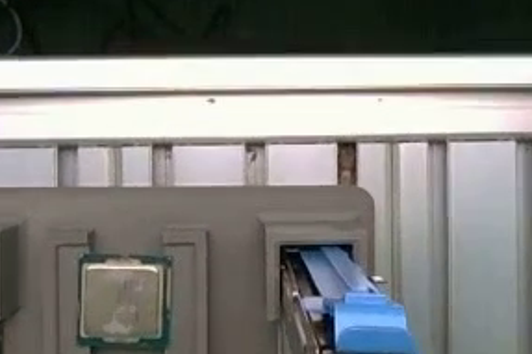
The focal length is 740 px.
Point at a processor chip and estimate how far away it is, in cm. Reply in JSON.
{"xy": [123, 290], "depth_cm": 28.7}
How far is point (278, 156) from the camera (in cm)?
31.4
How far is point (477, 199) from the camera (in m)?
0.322
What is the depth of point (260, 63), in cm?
31.4
